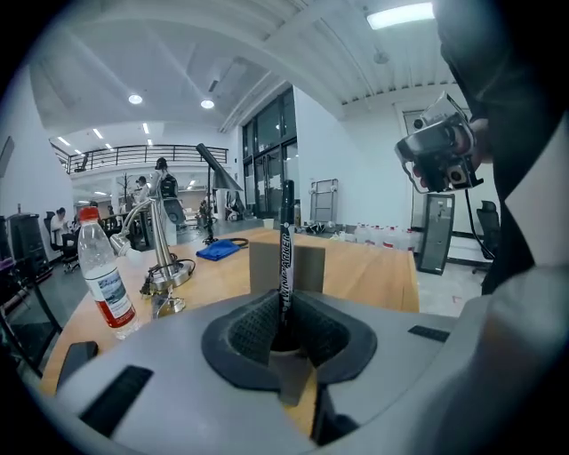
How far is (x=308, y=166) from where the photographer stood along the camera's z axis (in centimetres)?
298.3

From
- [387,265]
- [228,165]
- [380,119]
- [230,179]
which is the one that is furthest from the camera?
[228,165]

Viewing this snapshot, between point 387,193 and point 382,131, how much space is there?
1.11m

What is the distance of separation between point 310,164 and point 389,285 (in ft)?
10.21

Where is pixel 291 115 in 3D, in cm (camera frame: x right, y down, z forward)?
(19.4, -329.9, 333.4)

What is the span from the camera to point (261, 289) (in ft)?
0.47

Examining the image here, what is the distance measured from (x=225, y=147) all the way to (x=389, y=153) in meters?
6.36

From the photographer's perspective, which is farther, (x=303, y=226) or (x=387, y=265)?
(x=303, y=226)

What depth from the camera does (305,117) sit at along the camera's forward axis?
2.73 metres

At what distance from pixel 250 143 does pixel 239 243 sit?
18.624ft

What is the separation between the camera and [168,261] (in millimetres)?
321

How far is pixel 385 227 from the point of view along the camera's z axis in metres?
2.02

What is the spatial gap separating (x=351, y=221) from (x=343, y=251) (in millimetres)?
2268

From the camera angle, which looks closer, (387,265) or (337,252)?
(387,265)

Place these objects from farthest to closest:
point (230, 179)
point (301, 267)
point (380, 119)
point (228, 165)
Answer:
point (228, 165), point (380, 119), point (230, 179), point (301, 267)

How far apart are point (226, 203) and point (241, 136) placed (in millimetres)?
3099

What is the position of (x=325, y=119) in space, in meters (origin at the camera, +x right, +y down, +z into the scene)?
(0.897, -2.334, 2.401)

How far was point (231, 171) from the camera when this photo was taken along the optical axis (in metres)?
5.66

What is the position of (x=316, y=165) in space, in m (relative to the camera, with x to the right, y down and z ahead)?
(0.724, -1.364, 2.817)

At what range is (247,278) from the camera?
0.36 meters

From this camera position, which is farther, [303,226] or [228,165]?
[228,165]

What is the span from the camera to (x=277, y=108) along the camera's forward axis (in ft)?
11.70

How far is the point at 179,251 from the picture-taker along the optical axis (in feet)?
1.86
